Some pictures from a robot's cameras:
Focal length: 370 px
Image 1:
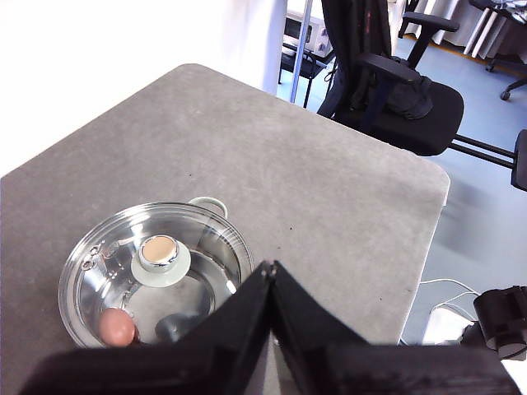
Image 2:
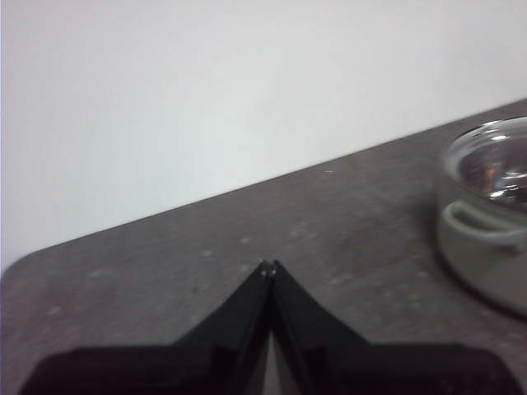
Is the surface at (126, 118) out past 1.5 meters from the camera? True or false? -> False.
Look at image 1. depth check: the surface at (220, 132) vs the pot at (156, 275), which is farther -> The surface at (220, 132).
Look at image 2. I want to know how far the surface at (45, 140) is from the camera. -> Roughly 0.646 meters.
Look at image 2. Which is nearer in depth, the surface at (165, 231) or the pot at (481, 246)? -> The pot at (481, 246).
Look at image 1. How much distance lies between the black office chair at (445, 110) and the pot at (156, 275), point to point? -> Roughly 1.566 meters.
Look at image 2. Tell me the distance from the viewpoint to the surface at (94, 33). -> Roughly 0.598 meters.
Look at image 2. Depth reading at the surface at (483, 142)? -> Roughly 0.459 meters.
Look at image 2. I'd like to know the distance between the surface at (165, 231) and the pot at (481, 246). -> Roughly 0.515 meters.
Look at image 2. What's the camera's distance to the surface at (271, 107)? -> Roughly 0.738 meters.
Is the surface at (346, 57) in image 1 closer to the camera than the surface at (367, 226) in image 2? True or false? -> False.
